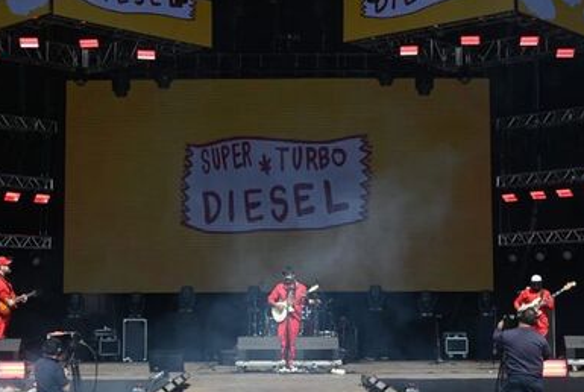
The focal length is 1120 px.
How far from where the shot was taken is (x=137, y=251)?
25962 millimetres

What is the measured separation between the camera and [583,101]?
86.6 feet

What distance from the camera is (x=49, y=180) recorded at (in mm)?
26159

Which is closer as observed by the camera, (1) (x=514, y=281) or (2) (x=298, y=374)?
(2) (x=298, y=374)

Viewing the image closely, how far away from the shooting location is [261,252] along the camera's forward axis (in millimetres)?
25955

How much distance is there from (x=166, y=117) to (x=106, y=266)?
148 inches

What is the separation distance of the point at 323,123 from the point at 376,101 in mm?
1357

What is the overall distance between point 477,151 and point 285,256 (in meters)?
5.06

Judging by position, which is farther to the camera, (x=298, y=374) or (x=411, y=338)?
(x=411, y=338)

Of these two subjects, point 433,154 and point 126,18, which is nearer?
point 126,18

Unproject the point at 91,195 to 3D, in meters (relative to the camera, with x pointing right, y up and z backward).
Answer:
(-4.67, 0.02, -26.14)

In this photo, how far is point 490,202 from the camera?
26.1 meters

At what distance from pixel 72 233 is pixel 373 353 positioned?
298 inches

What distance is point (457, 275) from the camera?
1014 inches

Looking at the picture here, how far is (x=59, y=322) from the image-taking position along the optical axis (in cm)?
2657

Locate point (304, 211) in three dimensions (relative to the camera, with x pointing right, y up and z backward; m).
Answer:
(0.28, -0.37, -26.13)

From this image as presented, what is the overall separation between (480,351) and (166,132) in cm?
891

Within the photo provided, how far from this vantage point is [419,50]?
79.5 ft

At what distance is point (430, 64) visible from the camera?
25.0 metres

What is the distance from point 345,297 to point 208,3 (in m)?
7.85

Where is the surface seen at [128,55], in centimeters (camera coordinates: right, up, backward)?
(-361, 309, -2475)
